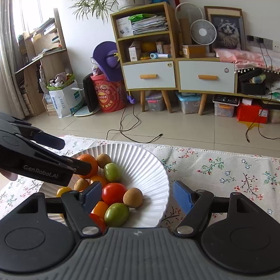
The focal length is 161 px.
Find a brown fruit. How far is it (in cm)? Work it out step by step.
Pixel: (132, 194)
Endpoints: (123, 196), (143, 199)
Size in the image = √((143 - 123)² + (199 - 196)²) = 20 px
Real size ≈ 2.6 cm
Distance from the camera = focal length × real size / size in the image = 161 × 2.6 / 20 = 20.9 cm
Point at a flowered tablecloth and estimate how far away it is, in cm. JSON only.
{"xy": [246, 172], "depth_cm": 22.9}
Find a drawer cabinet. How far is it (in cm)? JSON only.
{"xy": [203, 75], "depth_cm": 85.6}
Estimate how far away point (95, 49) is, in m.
1.033
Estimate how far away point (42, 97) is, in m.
1.840
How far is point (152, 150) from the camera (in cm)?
31.8
